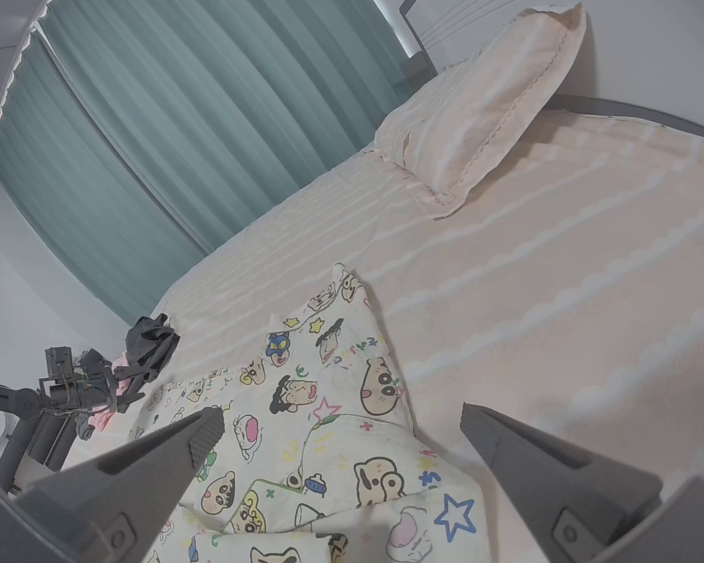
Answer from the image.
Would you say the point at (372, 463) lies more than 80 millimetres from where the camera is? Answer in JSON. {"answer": true}
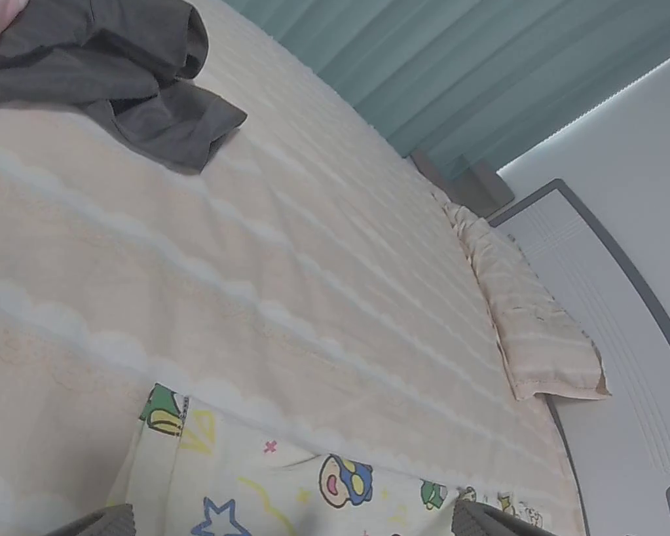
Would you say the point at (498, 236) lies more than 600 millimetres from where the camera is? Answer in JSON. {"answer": true}
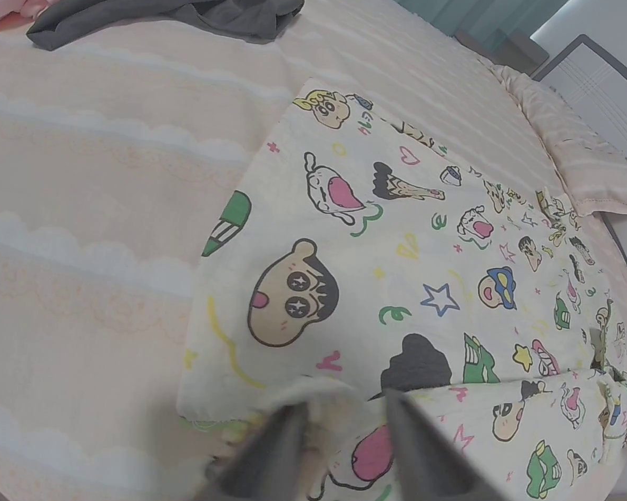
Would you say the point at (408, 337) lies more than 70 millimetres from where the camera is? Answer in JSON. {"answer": true}
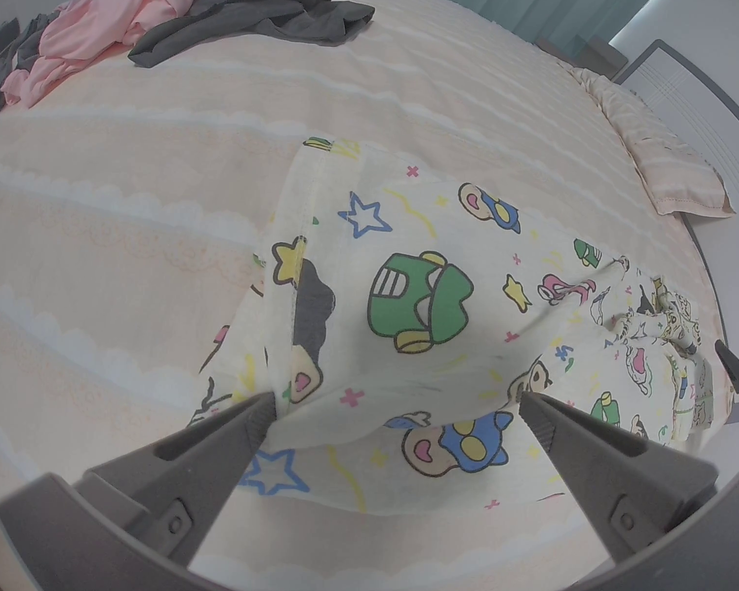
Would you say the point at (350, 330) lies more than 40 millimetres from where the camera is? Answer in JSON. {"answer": true}
